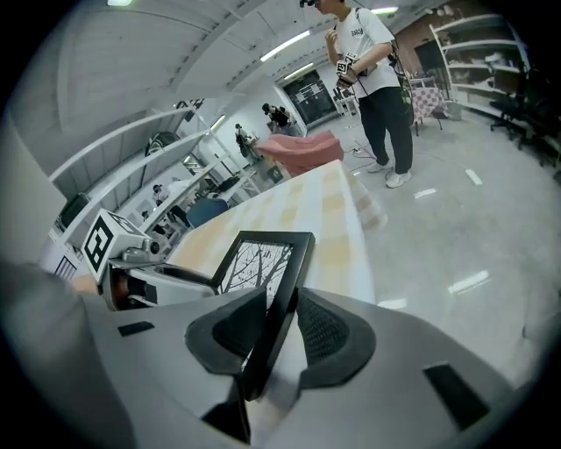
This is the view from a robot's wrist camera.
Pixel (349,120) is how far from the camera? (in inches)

142.7 in

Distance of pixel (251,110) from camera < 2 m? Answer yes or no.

No

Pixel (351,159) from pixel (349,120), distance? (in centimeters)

341.3 cm

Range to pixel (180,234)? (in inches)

76.3 in

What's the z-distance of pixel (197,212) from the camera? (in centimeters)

112.2 cm

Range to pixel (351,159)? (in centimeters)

179.9 cm

